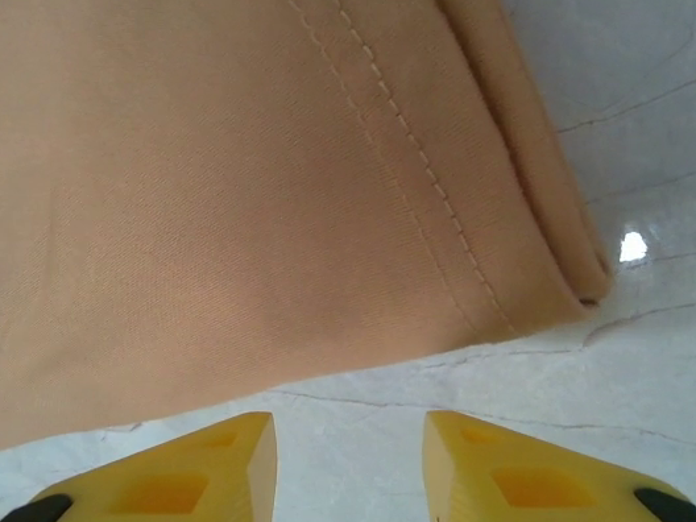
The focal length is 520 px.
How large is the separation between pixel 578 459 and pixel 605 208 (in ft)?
0.12

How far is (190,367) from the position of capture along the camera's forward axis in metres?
0.13

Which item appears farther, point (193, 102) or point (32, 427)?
point (32, 427)

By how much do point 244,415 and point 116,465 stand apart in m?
0.02

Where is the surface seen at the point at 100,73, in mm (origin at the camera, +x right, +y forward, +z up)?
(-46, 95, 35)

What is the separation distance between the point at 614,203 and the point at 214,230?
7.3 cm

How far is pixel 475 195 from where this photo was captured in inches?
3.18

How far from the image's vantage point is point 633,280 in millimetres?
88

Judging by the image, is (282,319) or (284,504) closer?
(282,319)

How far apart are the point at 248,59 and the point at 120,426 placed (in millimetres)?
133

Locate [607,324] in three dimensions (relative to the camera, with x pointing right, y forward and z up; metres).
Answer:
(0.047, 0.094, -0.011)

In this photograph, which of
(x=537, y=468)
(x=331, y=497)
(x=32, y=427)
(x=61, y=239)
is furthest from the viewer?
(x=32, y=427)

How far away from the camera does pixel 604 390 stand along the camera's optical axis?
0.335ft

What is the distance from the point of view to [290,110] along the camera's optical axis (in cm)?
8.5

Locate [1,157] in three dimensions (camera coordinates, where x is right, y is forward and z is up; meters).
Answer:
(-0.079, 0.116, 0.024)

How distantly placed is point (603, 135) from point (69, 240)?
11.5 centimetres

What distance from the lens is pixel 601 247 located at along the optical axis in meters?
0.08

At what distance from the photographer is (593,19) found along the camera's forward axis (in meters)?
0.07

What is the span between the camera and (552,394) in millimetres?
106

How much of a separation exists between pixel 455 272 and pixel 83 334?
10.0cm

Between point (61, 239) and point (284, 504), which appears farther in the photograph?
point (284, 504)

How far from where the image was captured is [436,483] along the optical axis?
0.272ft

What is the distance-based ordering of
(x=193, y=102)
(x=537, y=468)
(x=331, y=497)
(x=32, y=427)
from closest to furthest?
1. (x=537, y=468)
2. (x=193, y=102)
3. (x=331, y=497)
4. (x=32, y=427)
